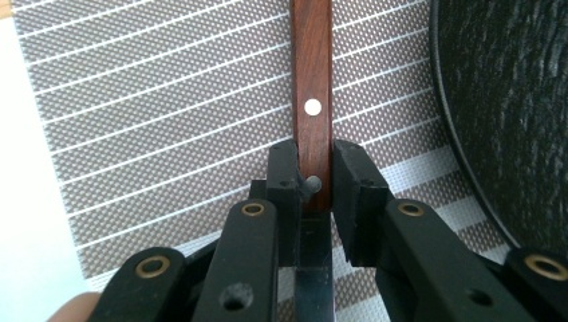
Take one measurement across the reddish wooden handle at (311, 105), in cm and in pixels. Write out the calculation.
Physical size ≈ 1.2 cm
Edge pixels: (292, 105), (330, 105)
Size in the image = 330 - 292 = 38 px
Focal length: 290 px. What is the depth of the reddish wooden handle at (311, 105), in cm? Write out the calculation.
Depth = focal length * physical size / size in the image = 290 * 1.2 / 38 = 9.2 cm
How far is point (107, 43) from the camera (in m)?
0.120
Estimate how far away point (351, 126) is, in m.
0.119
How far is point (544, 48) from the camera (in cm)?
11.4
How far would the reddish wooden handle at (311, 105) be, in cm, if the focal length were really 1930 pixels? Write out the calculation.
Depth = focal length * physical size / size in the image = 1930 * 1.2 / 38 = 60.9 cm
